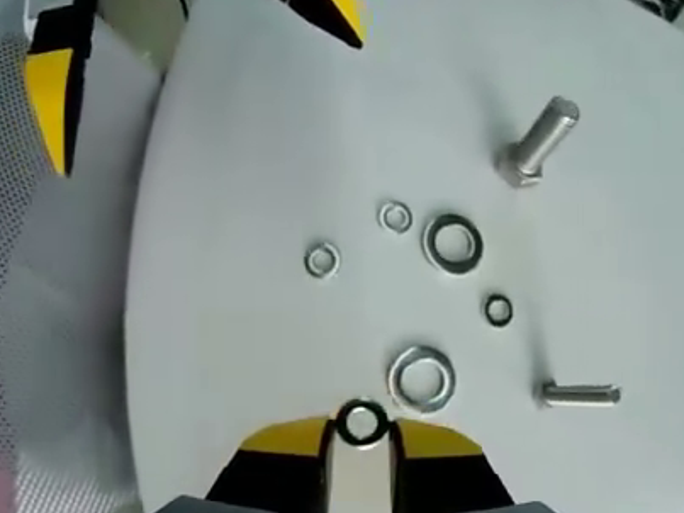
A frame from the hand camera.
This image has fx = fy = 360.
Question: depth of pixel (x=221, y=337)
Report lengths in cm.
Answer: 17.9 centimeters

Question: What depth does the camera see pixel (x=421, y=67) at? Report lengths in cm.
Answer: 24.4 centimeters

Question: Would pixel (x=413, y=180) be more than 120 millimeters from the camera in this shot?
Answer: yep

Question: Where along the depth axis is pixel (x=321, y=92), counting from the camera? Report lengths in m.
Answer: 0.232 meters

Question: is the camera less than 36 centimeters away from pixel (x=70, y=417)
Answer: yep

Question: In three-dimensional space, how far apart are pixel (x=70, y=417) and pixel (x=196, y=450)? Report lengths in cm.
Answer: 9.6 centimeters

